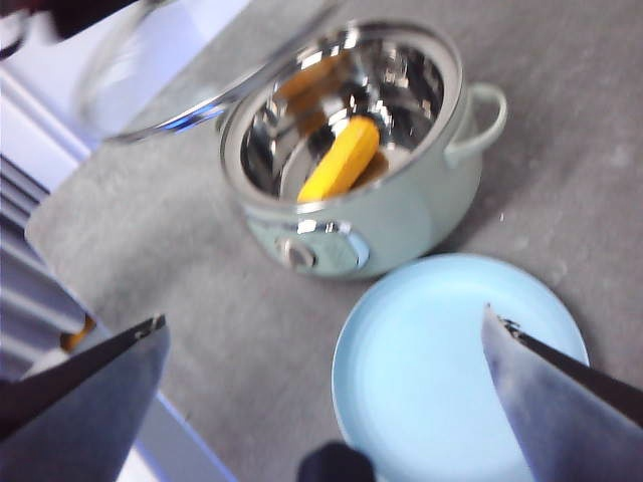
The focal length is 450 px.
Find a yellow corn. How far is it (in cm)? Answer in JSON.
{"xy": [342, 158], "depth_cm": 45.4}
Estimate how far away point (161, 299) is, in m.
0.56
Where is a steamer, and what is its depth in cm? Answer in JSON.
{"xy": [403, 225], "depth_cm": 38.5}
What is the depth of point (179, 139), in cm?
74.3
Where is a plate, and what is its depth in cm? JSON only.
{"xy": [441, 363], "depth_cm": 38.7}
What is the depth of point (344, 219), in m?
0.36
